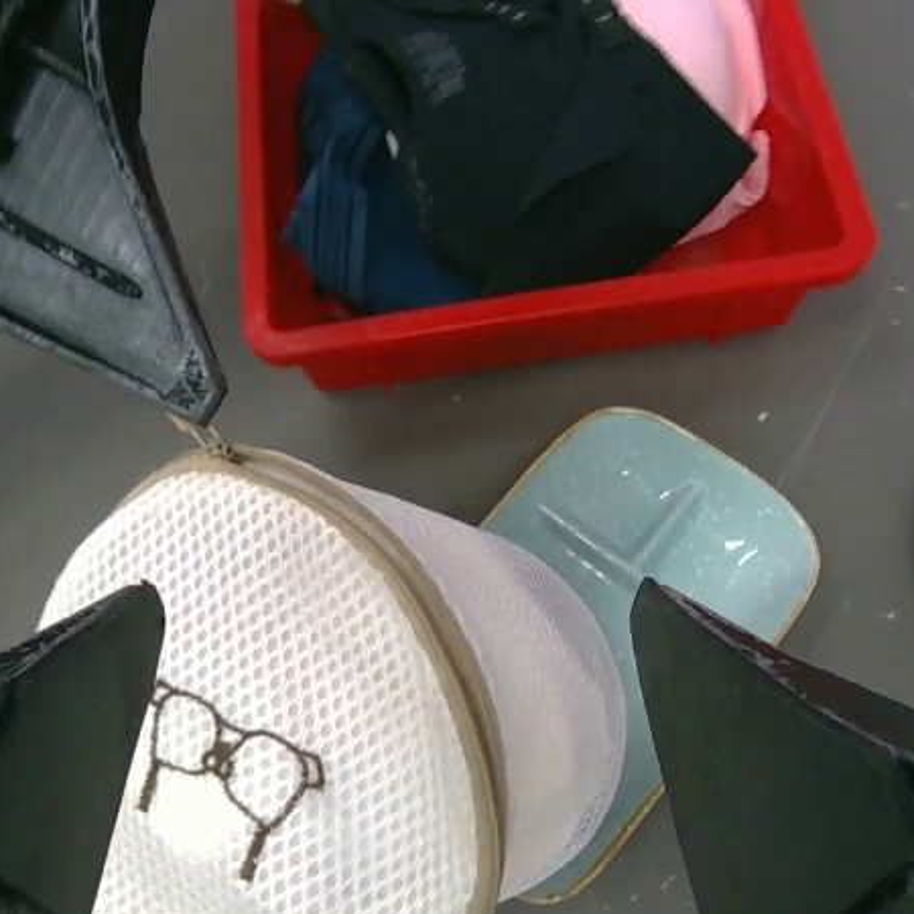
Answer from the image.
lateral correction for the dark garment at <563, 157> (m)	0.07 to the right
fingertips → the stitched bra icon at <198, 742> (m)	0.10
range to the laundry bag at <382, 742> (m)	0.20
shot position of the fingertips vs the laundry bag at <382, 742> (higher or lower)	higher
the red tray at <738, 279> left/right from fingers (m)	0.15 to the right
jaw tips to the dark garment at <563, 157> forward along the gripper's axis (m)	0.25
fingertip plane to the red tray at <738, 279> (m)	0.22
